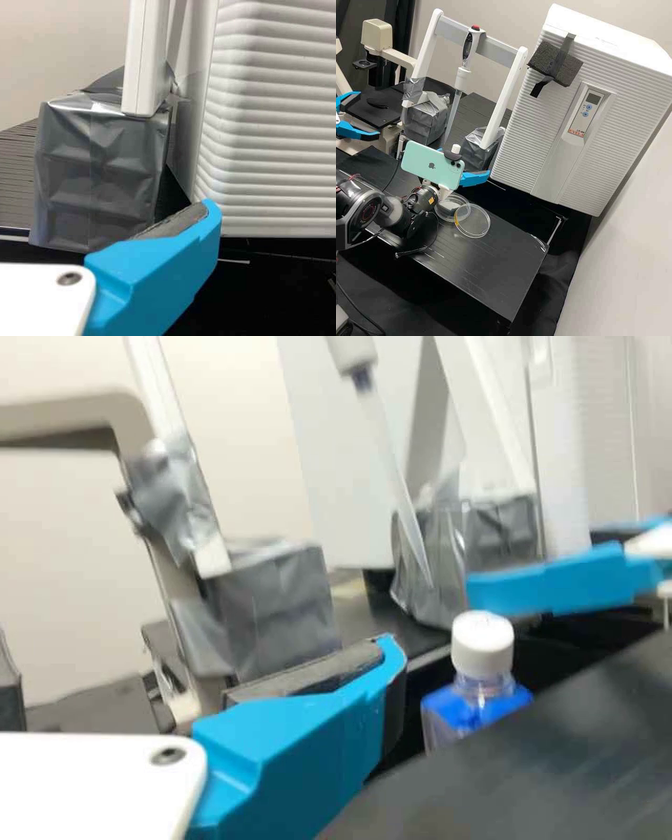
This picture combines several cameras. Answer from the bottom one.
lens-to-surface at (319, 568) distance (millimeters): 341
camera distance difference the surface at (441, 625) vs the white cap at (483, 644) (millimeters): 144
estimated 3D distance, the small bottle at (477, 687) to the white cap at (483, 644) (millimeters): 37
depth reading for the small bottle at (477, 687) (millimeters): 306
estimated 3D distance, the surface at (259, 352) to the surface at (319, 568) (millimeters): 979
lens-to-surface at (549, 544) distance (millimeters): 439
